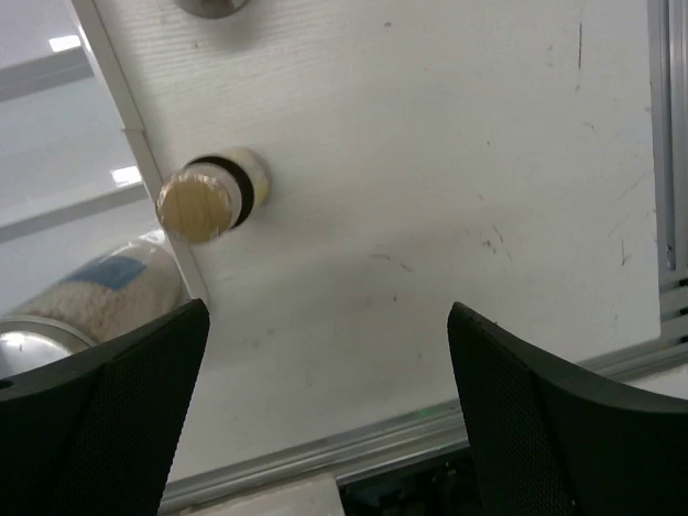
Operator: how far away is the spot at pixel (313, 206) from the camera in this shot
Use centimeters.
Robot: 31.3 centimetres
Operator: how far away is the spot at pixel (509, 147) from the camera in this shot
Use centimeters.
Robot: 32.1 centimetres
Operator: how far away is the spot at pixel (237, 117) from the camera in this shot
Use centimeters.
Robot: 29.2 centimetres
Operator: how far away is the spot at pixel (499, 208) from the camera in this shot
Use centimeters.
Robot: 33.1 centimetres
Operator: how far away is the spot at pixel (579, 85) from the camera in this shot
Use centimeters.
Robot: 31.6 centimetres
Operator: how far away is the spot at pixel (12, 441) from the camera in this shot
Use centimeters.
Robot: 6.2 centimetres
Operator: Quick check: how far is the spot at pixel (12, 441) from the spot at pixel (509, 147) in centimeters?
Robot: 32.9 centimetres
